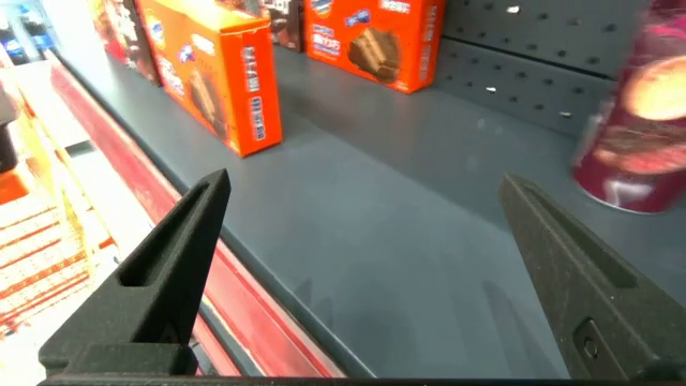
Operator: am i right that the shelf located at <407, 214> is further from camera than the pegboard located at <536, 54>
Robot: No
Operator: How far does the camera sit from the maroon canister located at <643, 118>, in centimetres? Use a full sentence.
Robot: The distance between the lens and the maroon canister located at <643, 118> is 24.0 cm.
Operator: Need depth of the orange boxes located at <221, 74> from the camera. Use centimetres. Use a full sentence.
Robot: The range from the camera to the orange boxes located at <221, 74> is 27.2 cm.
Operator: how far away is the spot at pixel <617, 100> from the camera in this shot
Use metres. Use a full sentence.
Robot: The distance from the camera to the spot at pixel <617, 100> is 0.251 m.
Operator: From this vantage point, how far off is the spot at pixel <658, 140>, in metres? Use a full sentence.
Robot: From the viewpoint of this photo, the spot at pixel <658, 140> is 0.239 m away.
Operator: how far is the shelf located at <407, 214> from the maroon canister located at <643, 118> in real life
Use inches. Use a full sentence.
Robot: The straight-line distance between the maroon canister located at <643, 118> and the shelf located at <407, 214> is 6.8 in.
